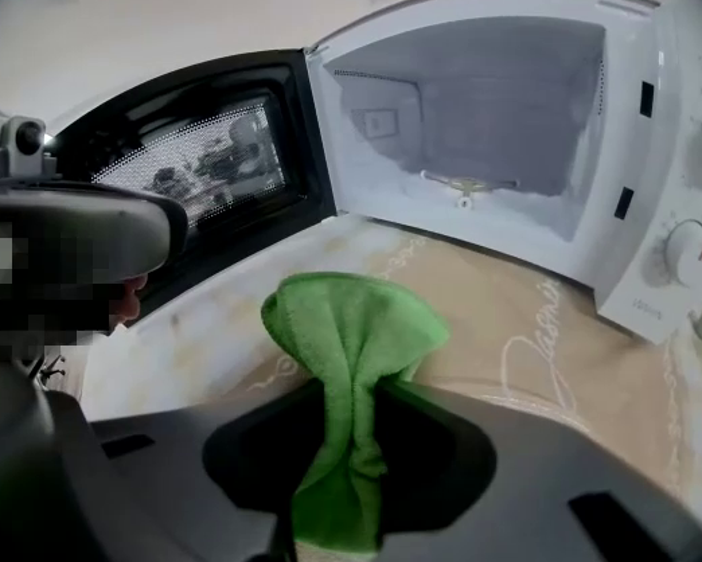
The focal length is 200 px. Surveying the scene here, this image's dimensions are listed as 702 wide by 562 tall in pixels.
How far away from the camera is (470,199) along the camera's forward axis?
0.691ft

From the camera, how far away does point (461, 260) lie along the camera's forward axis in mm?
205

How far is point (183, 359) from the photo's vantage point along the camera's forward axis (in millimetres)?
158

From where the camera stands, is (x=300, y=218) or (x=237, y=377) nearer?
(x=237, y=377)

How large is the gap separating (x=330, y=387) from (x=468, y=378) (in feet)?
0.298

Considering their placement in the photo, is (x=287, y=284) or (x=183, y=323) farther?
(x=183, y=323)

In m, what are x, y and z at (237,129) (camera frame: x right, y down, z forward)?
(-0.131, -0.174, 0.183)

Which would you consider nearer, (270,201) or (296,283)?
(296,283)

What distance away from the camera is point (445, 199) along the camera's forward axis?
236mm

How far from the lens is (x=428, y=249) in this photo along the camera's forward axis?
22.9cm

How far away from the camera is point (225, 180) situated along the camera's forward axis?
0.204m

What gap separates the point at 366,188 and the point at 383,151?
11.8cm

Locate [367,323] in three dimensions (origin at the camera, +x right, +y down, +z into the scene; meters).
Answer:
(0.009, 0.023, 0.107)

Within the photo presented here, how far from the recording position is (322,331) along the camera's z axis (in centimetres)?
10.2

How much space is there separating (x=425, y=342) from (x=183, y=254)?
10.69 inches

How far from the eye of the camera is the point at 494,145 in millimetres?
265

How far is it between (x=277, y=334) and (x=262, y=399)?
4.4 cm

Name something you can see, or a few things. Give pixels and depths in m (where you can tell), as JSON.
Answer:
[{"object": "white microwave", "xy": [669, 210]}, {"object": "tan tablecloth", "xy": [548, 344]}, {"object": "green cloth", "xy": [353, 331], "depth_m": 0.104}]
